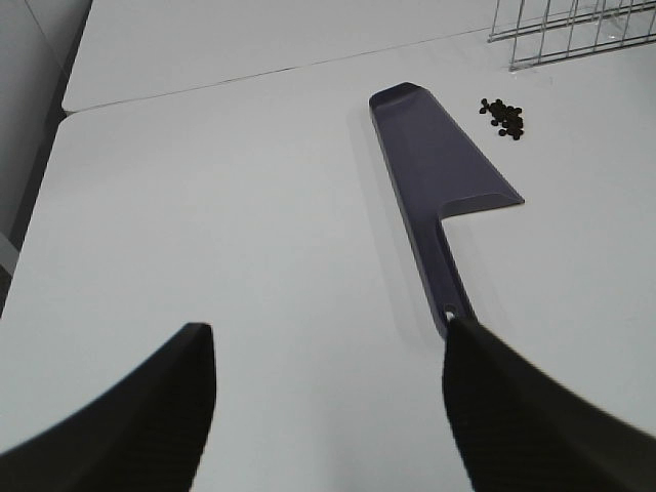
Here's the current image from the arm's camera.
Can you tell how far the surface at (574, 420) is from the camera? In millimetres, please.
76 millimetres.
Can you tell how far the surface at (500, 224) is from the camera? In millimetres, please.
466 millimetres.
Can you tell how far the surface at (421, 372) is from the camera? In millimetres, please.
383 millimetres.
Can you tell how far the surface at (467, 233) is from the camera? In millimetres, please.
465 millimetres.
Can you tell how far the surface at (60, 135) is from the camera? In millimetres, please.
646 millimetres.
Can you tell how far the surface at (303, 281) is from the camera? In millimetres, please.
455 millimetres.
